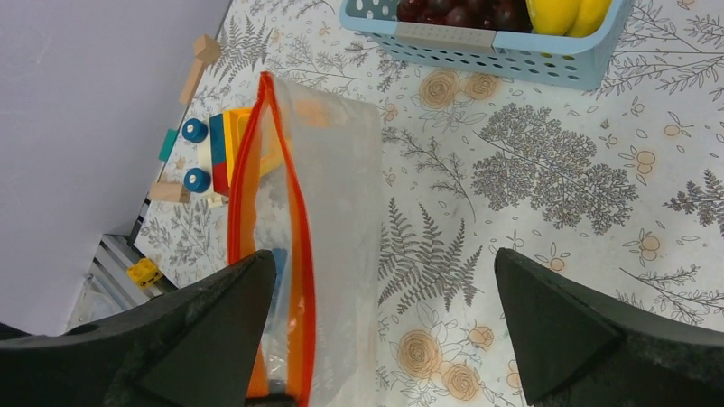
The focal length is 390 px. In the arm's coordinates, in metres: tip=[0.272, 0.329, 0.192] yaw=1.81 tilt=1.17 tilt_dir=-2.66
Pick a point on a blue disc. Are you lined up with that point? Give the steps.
Blue disc: pixel (195, 129)
Spot straight below the gripper: (505, 280)
Error right in the image ≈ -0.318 m
Error up in the image ≈ 0.176 m
Image right, in the arm's axes = (cos(yaw), sin(yaw)) = (cos(1.81), sin(1.81)) = (-0.237, 0.972)
Image up, in the arm's axes = (-sin(yaw), cos(yaw)) = (-0.972, -0.237)
Move = error right · image right + error up · image up = -0.318 · (-0.237, 0.972) + 0.176 · (-0.972, -0.237) = (-0.096, -0.351) m
Goal = tip + move = (0.272, 0.329) + (-0.096, -0.351) = (0.176, -0.022) m
Length of the move = √((-0.096)² + (-0.351)²) = 0.364 m
Lined up (within 0.02 m)? 0.364 ≥ 0.02, so no
